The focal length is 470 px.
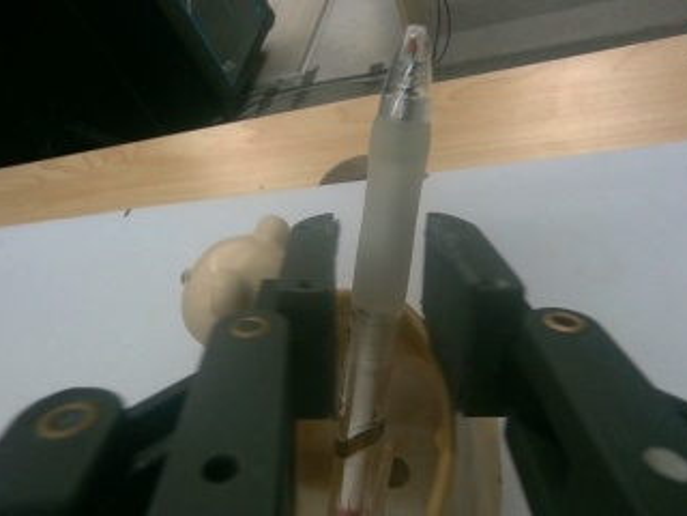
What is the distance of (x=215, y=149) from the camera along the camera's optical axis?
35.9 cm

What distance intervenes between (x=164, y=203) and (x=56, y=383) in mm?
146

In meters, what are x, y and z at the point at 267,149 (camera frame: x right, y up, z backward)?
(-0.054, 0.078, -0.335)

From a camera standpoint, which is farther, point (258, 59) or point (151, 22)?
point (258, 59)

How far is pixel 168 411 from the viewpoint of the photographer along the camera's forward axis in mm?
70

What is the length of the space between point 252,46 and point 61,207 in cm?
142.8

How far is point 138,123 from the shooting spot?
1357 millimetres

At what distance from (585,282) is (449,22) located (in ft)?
4.564

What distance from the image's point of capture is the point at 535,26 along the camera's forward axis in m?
1.261

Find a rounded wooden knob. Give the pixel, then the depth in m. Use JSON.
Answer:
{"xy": [224, 276], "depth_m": 0.094}

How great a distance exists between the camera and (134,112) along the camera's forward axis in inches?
52.57

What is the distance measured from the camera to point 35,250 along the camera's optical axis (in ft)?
1.081

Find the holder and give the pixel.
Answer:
(408, 428)

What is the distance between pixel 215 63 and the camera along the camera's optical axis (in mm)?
1396

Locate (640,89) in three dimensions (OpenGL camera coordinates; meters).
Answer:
(0.159, 0.090, -0.246)

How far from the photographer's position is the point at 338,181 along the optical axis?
0.954 ft

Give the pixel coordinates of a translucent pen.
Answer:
(387, 216)

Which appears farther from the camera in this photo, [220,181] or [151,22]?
[151,22]

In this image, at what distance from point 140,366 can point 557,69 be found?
0.285 metres

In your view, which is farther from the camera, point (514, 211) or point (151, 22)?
point (151, 22)
